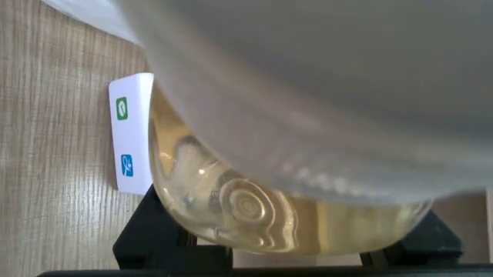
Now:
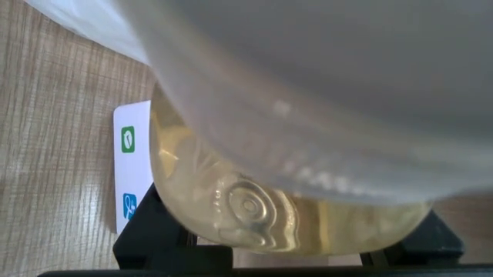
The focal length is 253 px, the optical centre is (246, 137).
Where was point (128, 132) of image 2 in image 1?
[121, 102]
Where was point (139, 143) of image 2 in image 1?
[131, 112]
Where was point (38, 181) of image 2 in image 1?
[49, 145]
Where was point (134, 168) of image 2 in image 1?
[129, 133]
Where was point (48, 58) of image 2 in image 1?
[49, 39]
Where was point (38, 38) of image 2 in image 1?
[38, 23]
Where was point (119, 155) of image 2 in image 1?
[115, 122]
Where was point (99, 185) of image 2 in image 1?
[100, 149]
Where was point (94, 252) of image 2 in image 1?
[99, 204]
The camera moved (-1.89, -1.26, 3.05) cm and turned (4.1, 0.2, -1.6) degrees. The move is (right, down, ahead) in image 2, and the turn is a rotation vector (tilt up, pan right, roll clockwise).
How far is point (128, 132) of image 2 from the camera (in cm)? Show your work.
Same point in image 1: (121, 102)
Lens distortion: small
Without the rotation = (121, 102) rotated by (-4.1, -0.2, 1.6) degrees = (122, 117)
Shift in y = 117 - 132 = -15 px
Pixels from centre = 117 - 137 = -20 px
Depth = (focal length · move down - pixels from centre · move ahead) / shift = (253 · (-1.26) - (-20) · 3.05) / (-15) = (-318.78 - (-61)) / (-15) = -257.78 / (-15) = 17.2 cm
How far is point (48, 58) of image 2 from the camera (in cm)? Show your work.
Same point in image 1: (49, 39)
Lens distortion: small
Without the rotation = (49, 39) rotated by (-4.1, -0.2, 1.6) degrees = (55, 54)
Shift in x = 55 - 48 = 7 px, too small to triangulate
Depth by eye ≈ 16.0 cm
